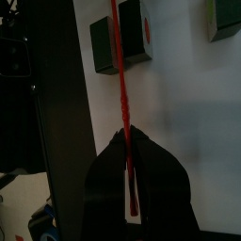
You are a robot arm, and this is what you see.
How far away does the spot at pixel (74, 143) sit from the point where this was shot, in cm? 22.3 cm.
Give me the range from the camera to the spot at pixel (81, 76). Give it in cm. 19.9 cm.
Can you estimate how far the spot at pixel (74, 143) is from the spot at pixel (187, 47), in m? 0.177 m.
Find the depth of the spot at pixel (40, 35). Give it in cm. 22.2 cm.
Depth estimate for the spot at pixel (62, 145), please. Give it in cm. 23.4 cm.
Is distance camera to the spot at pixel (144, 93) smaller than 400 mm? Yes.
